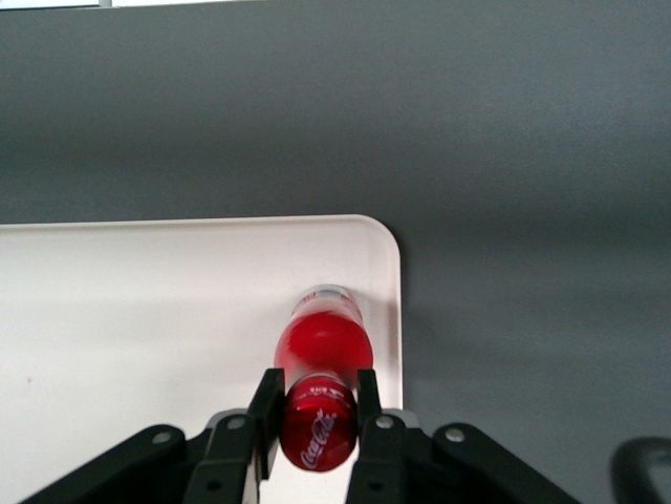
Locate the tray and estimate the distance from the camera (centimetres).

column 157, row 315, 32.7 centimeters

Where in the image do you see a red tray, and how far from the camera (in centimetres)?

Not in this picture.

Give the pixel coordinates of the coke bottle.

column 320, row 341

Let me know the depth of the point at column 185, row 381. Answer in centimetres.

32.6

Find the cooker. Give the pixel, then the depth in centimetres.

Cooker not visible.

